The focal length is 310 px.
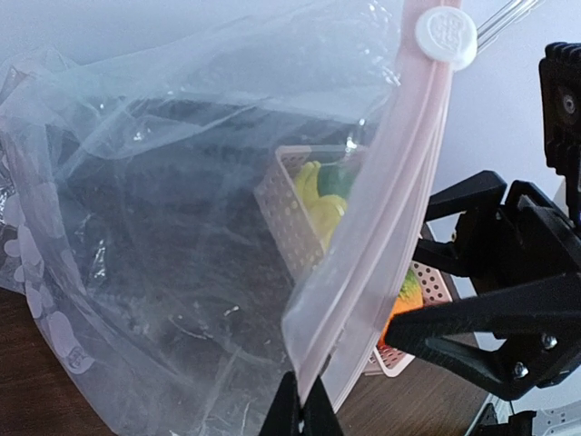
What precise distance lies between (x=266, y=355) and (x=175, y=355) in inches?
3.67

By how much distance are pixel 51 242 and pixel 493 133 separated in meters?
0.791

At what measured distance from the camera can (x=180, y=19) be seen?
314 millimetres

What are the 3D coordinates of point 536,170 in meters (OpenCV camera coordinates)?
(0.504, -0.121, 0.506)

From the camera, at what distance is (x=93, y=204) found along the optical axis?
0.916 ft

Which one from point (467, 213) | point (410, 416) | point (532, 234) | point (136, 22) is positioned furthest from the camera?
point (410, 416)

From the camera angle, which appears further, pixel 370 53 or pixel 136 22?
pixel 370 53

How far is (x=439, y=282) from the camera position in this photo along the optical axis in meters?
0.432

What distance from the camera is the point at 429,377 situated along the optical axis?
444 mm

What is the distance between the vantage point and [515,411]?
0.565 m

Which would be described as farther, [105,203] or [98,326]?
[105,203]

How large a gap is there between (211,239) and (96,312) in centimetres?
15.9

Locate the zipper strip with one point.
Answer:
(399, 191)

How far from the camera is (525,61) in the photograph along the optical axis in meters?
0.476

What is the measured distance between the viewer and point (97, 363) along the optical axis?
0.691 ft

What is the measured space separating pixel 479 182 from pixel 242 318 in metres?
0.260

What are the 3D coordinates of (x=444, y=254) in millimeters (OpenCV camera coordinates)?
(86, 16, 166)

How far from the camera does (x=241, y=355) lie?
289mm
